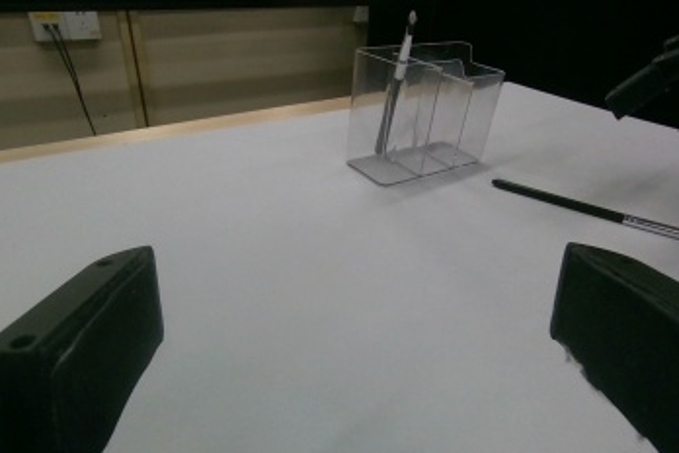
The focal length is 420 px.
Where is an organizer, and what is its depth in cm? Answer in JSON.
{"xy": [418, 141], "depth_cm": 35.2}
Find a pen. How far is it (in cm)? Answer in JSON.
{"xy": [599, 211], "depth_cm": 33.5}
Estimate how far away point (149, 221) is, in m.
0.300
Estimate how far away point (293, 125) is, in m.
0.473
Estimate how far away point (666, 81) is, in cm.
32.9
